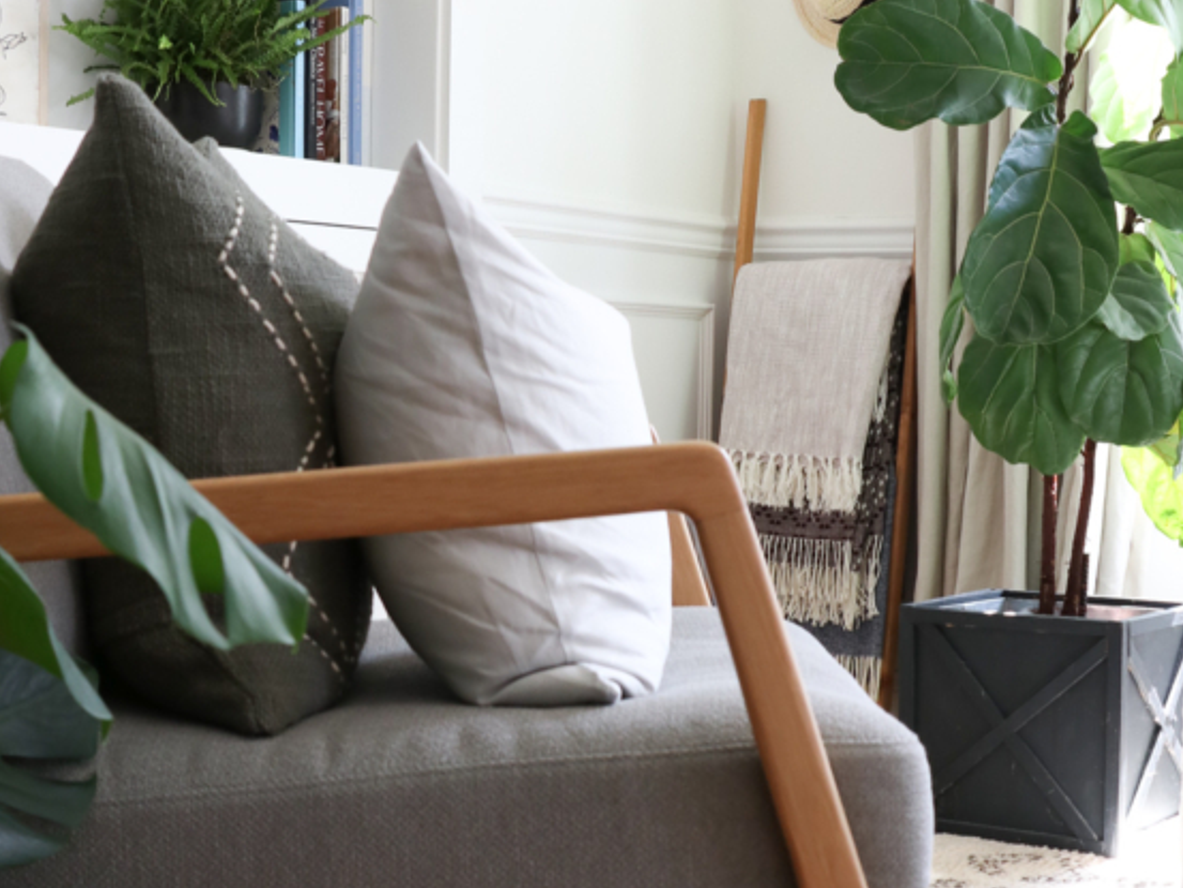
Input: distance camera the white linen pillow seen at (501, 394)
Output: 7.0 feet.
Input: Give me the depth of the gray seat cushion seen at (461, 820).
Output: 6.5 feet.
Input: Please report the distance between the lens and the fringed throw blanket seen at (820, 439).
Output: 13.1 feet.
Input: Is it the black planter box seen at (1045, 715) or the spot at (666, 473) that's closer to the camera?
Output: The spot at (666, 473).
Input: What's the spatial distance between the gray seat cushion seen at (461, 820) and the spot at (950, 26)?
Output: 4.9 feet.
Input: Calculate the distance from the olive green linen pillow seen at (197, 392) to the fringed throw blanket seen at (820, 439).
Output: 6.6 feet.
